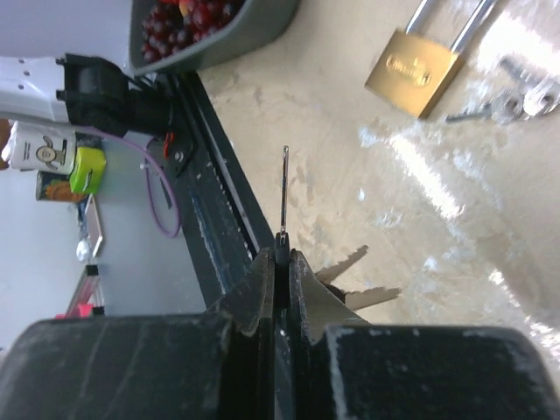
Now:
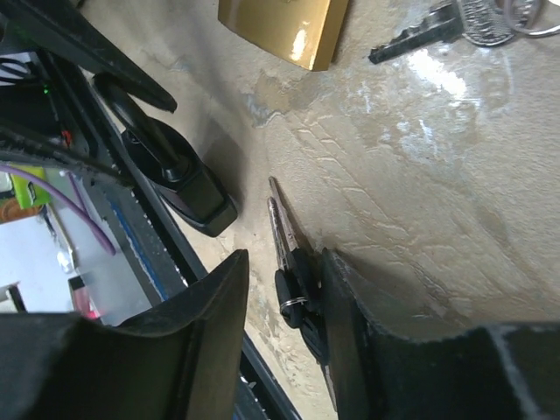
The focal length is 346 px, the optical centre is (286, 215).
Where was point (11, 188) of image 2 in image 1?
[69, 173]
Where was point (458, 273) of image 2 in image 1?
[472, 227]
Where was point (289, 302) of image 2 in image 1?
moved
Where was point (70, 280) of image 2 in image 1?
[87, 266]
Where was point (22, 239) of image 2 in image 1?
[13, 233]
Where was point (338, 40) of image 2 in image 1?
[430, 109]
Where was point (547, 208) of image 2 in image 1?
[518, 191]
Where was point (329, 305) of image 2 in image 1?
on the gripper
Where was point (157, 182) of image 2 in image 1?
moved
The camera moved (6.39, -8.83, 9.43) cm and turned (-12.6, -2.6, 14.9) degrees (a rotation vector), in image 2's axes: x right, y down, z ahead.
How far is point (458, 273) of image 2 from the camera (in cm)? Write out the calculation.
In image 1: (472, 227)
Lens distortion: small
Corrected for the turn = (472, 227) rotated by (12.6, 2.6, -14.9) degrees = (486, 96)
Disparity in y = 96 − 273 = -177 px
Pixels from centre = 96 − 215 = -119 px
Depth = (focal length × move down − pixels from centre × move ahead) ÷ disparity = (346 × (-8.83) − (-119) × 9.43) ÷ (-177) = (-3055.18 − (-1122.17)) ÷ (-177) = -1933.01 ÷ (-177) = 10.9 cm
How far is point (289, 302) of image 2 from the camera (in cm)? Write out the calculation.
In image 1: it moved, so can't triangulate
Depth by eye ≈ 15.8 cm
